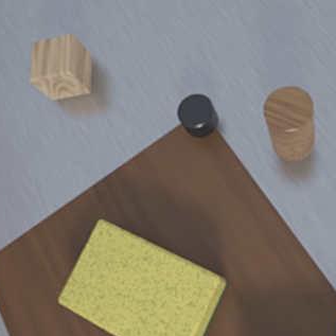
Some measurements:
1. How far do you reckon the sponge at column 143, row 295 is from the cube at column 60, row 67, in centimeters?
18.7cm
2. In terms of distance to the camera, which is greater: the cube at column 60, row 67 or the cylinder at column 291, row 122?
The cube
3. depth from camera for the sponge at column 143, row 295
In centimeters, please.
29.9cm
4. From the camera's viewpoint, is the spot at column 308, row 228 closer in than the spot at column 110, row 48? (yes/no)
Yes
5. Figure out the depth difference between the spot at column 56, row 14 and the closer spot at column 225, row 317
In centimeters, please.
13.0cm
6. Check whether the spot at column 245, row 154 lies at a greater depth than the spot at column 180, row 13. (yes/no)
No
